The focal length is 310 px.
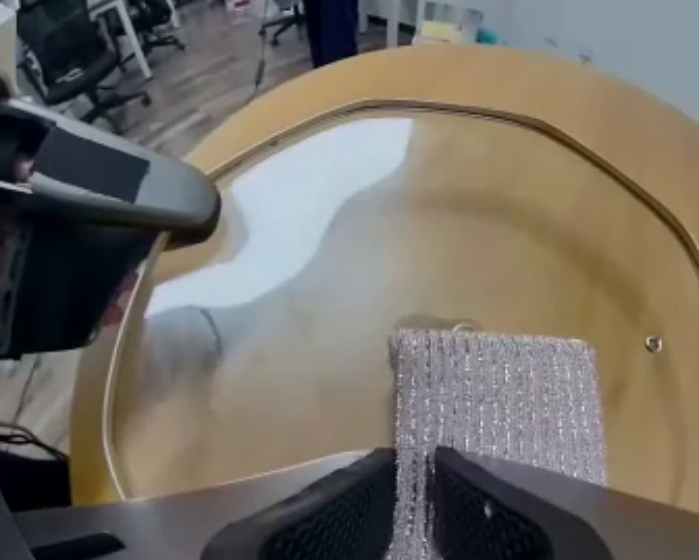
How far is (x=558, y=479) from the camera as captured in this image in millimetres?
66

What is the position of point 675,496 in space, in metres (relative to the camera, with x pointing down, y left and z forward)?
(0.133, -0.190, 0.100)

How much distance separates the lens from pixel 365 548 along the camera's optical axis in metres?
0.079

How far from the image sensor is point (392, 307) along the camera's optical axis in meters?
0.188

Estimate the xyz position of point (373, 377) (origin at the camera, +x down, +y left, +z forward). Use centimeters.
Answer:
(5.3, -1.2, 16.7)

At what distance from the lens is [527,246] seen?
20.4 centimetres

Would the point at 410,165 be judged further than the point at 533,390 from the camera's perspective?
Yes

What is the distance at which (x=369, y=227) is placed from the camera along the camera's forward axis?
22.2 cm

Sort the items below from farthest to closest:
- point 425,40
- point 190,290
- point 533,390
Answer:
point 425,40, point 190,290, point 533,390

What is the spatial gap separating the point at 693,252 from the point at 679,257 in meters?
0.028

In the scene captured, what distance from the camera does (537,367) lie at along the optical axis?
10.8cm

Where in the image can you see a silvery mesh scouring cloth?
(496,392)

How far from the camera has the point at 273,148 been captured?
0.280 metres

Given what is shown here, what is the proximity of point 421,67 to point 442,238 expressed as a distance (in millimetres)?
290

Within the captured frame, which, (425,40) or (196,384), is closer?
(196,384)

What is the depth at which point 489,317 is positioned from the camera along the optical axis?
0.178 m

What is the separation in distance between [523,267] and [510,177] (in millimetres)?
96

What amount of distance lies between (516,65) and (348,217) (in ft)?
1.305
